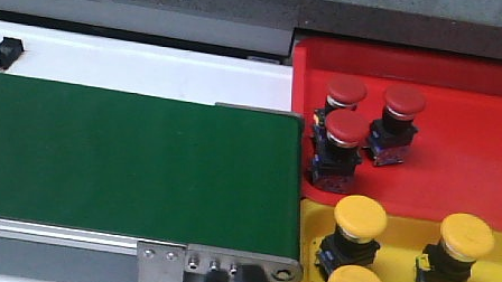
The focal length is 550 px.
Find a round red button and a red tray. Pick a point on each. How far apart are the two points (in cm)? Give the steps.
Round red button: at (347, 125), depth ≈ 46.0 cm
Red tray: at (501, 153), depth ≈ 56.8 cm
Offset in the image plane ≈ 18.0 cm
Depth offset = 56.8 − 46.0 = 10.8 cm
Distance = √(offset in the image plane² + depth offset²) = √(18.0² + 10.8²) = 21.0 cm
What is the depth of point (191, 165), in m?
0.424
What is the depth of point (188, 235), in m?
0.378
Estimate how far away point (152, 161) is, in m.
0.422
